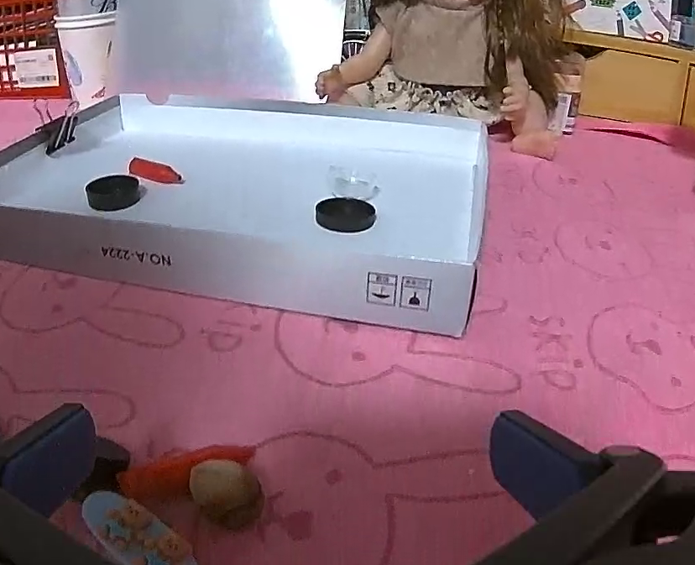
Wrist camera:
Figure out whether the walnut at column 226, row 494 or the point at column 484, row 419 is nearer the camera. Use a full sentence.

Of the point at column 484, row 419 and the walnut at column 226, row 494, nearest the camera position is the walnut at column 226, row 494.

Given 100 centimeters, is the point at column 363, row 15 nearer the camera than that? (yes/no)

yes

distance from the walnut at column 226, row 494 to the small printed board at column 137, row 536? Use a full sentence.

distance from the walnut at column 226, row 494 to the small printed board at column 137, row 536 is roughly 2.9 centimeters

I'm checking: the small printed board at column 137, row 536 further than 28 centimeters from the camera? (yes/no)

no

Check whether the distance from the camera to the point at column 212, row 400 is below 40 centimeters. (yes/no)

yes

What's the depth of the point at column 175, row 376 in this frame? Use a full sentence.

Looking through the camera, the point at column 175, row 376 is about 23.7 centimeters away.

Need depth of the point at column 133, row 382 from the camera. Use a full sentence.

The depth at the point at column 133, row 382 is 23.2 centimeters.

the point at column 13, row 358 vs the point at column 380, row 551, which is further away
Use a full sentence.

Of the point at column 13, row 358 and the point at column 380, row 551, the camera is farther from the point at column 13, row 358.

